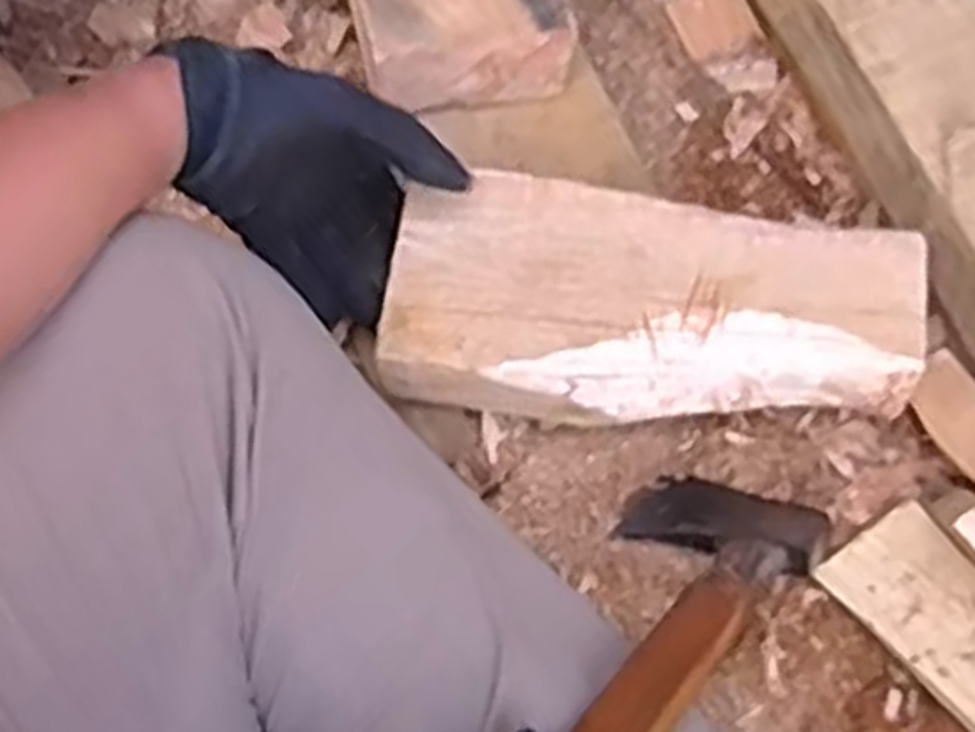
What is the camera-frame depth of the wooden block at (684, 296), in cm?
65.4
